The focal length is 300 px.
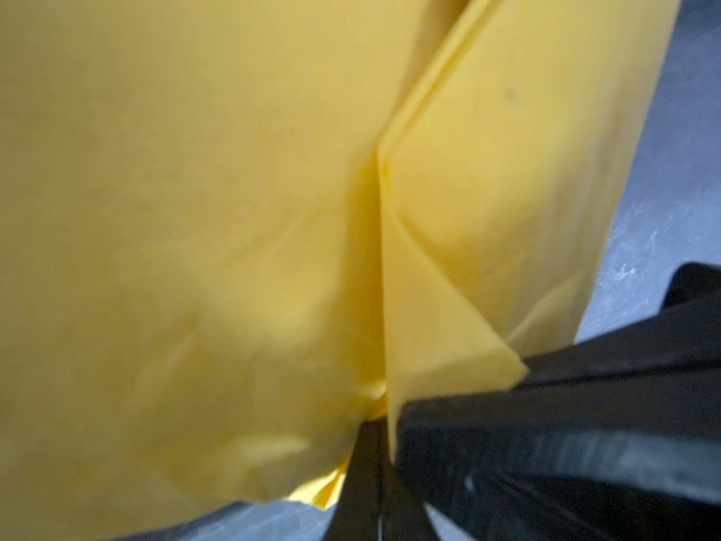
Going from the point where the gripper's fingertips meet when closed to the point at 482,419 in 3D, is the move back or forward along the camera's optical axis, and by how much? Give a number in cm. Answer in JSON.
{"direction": "back", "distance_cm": 4.2}

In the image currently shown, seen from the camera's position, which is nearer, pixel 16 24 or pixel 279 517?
pixel 16 24

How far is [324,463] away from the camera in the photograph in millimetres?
84

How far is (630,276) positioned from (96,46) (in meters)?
0.211

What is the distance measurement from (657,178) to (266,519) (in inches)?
7.63

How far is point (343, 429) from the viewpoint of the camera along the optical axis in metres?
0.082

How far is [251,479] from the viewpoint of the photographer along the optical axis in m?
0.076

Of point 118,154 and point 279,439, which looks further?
point 279,439

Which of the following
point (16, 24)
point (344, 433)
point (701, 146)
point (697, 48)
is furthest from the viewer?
point (701, 146)

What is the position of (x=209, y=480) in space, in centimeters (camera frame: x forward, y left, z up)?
(7.1, 3.4, -4.5)

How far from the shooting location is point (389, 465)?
74mm

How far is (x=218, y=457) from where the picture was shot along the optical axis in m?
0.070

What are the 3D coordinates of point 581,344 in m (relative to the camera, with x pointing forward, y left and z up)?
(0.059, -0.045, -0.014)

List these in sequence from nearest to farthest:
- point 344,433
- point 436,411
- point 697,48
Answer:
point 436,411, point 344,433, point 697,48

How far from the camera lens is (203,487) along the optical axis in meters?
0.071

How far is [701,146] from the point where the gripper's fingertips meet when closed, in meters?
0.195

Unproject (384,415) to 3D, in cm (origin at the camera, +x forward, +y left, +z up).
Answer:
(8.8, -0.7, -3.9)

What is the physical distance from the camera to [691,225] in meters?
0.170

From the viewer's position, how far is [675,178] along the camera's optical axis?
0.136 metres

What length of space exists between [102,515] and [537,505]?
0.283ft

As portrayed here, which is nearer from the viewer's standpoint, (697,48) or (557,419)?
(557,419)

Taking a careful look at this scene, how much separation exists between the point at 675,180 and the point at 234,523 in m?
0.217

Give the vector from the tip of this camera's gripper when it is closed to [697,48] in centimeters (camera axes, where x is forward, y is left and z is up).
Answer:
(0.9, -11.9, 12.5)

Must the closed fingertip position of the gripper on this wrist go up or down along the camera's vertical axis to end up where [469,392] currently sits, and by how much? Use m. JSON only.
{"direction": "up", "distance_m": 0.027}

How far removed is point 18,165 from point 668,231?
0.238 meters

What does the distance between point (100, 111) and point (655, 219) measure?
20.7 centimetres

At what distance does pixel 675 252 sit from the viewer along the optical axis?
17.3cm
